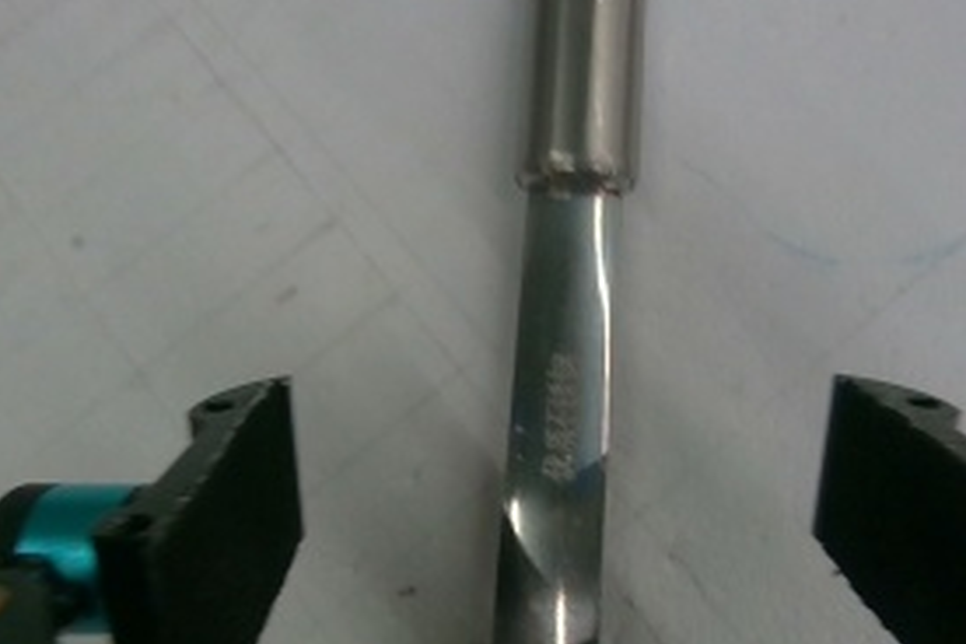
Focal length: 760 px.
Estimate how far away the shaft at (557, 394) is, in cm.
12.9
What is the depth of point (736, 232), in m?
0.141
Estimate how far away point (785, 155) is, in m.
0.143
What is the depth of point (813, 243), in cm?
14.0
